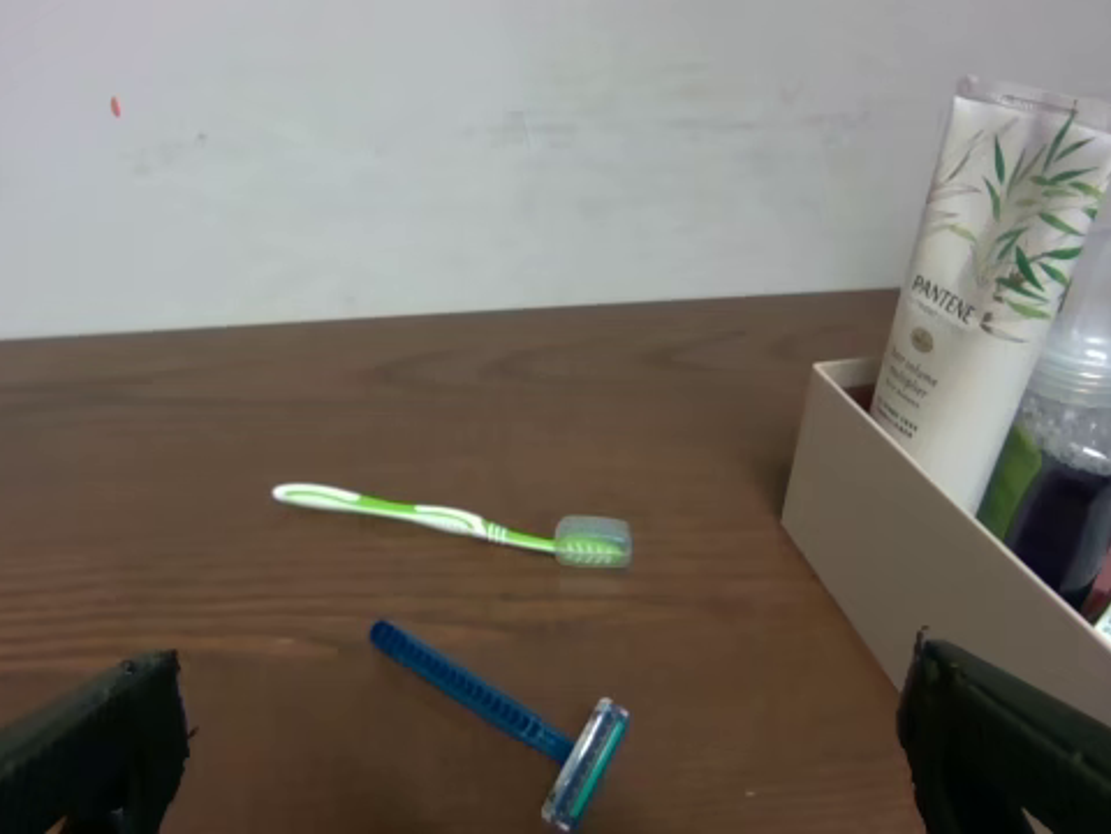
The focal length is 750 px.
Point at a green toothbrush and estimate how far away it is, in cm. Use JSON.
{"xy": [593, 540], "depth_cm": 35.6}
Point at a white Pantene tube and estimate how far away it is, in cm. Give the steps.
Location: (1035, 142)
Edges: (905, 446), (1052, 94)
Span in pixels = sqrt((1052 - 905)^2 + (446 - 94)^2) = 381 px
Physical span: about 12.6 cm
Depth = focal length * physical span / span in pixels = 750 * 12.6 / 381 = 24.8 cm
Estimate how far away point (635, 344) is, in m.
0.564
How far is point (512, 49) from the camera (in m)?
0.520
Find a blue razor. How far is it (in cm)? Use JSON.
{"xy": [582, 754], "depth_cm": 25.9}
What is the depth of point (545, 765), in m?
0.269
